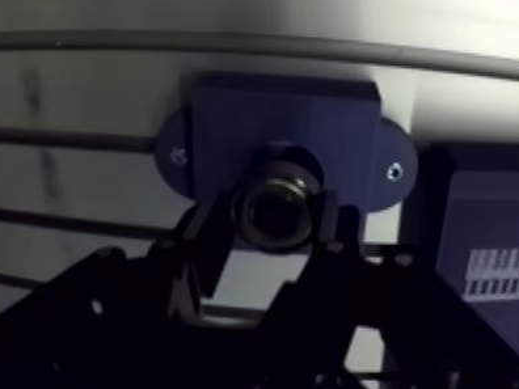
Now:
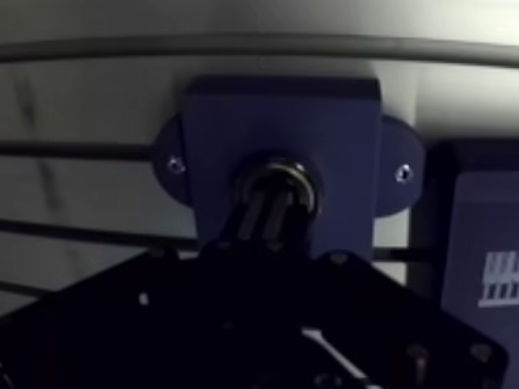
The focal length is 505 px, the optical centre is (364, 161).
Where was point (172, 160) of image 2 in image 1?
[174, 152]
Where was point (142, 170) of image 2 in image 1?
[144, 162]
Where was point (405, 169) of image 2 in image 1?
[396, 168]
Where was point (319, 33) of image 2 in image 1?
[325, 38]
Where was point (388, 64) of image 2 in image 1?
[386, 70]
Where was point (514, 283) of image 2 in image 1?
[494, 280]
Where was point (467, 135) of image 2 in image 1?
[455, 139]
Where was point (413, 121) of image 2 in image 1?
[409, 124]
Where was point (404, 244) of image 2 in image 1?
[394, 240]
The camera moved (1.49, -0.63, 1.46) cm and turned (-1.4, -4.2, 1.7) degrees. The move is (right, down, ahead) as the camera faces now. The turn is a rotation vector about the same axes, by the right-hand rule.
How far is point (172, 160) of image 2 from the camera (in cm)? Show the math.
Same point in image 1: (174, 152)
Lens distortion: too large to triangulate
Estimated depth ≈ 20.2 cm
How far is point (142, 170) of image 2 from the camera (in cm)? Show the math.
Same point in image 1: (144, 162)
Lens distortion: too large to triangulate
Estimated depth ≈ 21.8 cm
